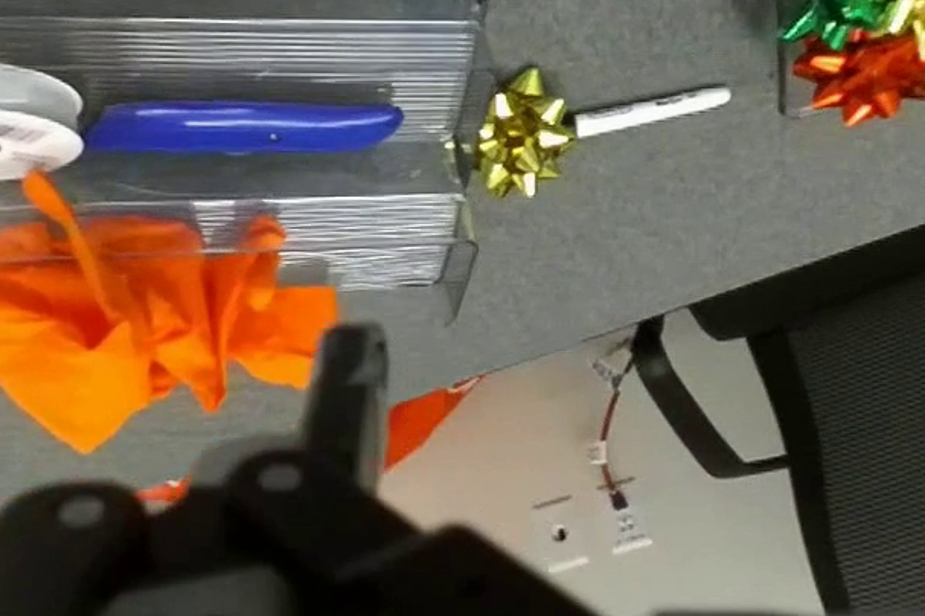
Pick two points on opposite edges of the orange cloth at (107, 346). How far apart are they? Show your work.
True span: about 11.4 cm
Edges: (88, 451), (131, 217)
Span in the image = sqrt((131 - 88)^2 + (451 - 217)^2) = 238 px
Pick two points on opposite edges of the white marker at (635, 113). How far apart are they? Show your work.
True span: about 9.0 cm
Edges: (573, 127), (730, 92)
Span in the image = sqrt((730 - 573)^2 + (127 - 92)^2) = 161 px
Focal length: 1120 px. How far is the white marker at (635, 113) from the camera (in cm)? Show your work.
Distance = focal length * true span / span in the image = 1120 * 9.0 / 161 = 62.6 cm
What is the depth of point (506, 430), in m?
2.225
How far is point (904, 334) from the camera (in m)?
1.414
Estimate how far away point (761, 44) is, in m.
0.591
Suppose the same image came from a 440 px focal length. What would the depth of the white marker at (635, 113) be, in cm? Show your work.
Distance = focal length * true span / span in the image = 440 * 9.0 / 161 = 24.6 cm
